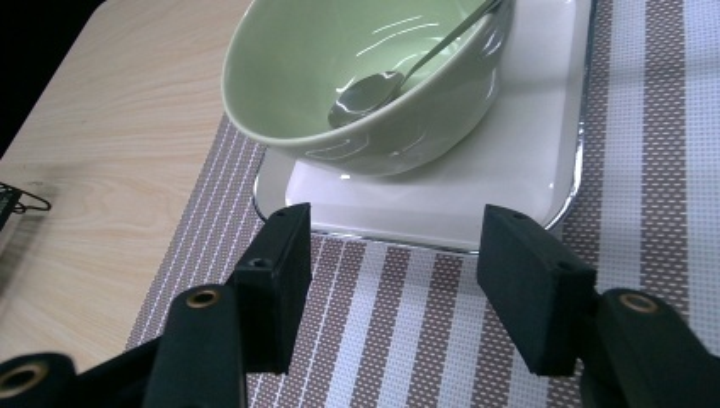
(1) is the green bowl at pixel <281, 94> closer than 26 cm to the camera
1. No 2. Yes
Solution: 2
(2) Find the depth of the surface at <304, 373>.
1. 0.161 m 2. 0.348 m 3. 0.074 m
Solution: 1
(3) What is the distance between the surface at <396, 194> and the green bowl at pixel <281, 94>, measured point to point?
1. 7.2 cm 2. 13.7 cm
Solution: 1
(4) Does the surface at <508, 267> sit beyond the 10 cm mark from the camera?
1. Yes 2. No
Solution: 2
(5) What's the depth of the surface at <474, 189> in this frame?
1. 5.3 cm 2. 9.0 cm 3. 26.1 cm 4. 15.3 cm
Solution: 4
